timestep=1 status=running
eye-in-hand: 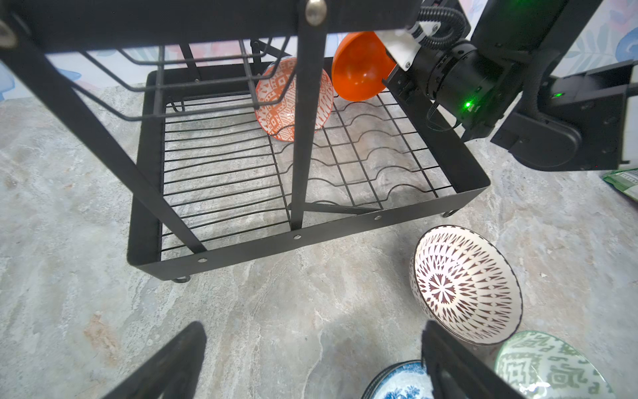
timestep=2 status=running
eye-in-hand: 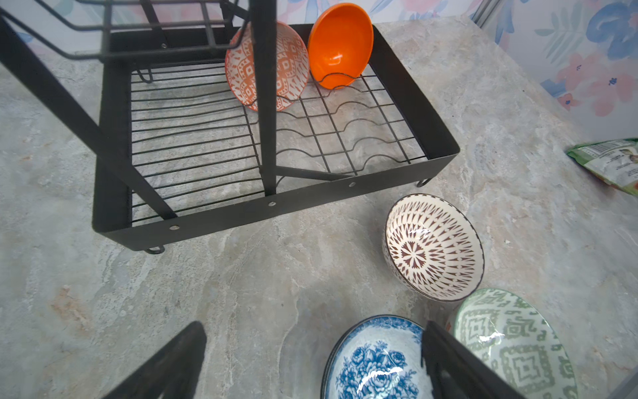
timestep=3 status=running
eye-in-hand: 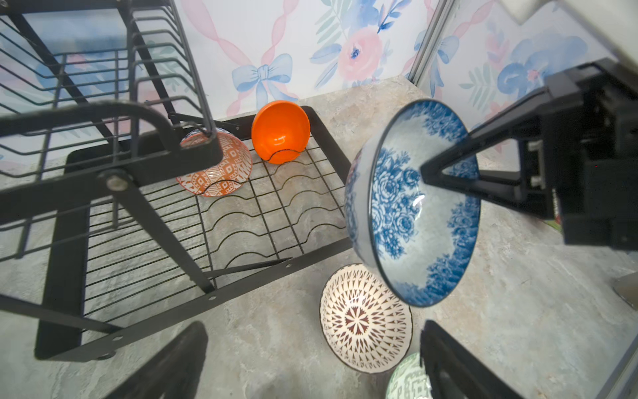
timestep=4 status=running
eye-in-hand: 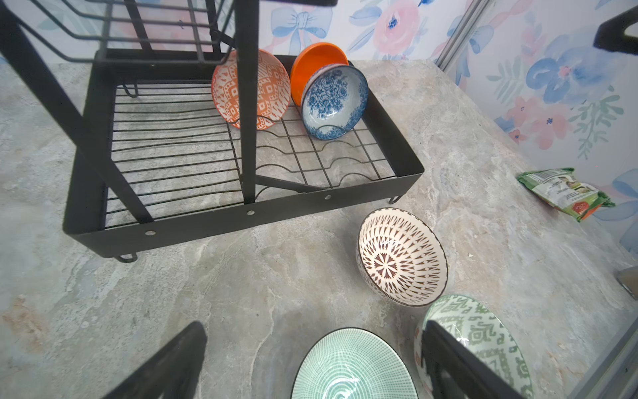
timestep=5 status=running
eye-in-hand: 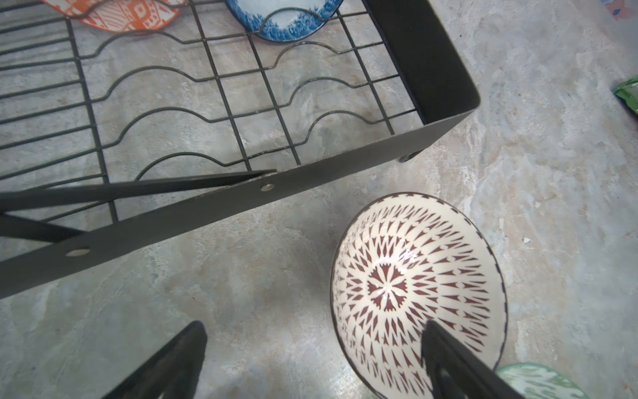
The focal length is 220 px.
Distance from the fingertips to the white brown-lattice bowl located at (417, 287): 4.6in.
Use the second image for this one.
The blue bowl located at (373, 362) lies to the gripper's right.
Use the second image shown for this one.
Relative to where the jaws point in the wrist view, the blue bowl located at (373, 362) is 5.2in down.
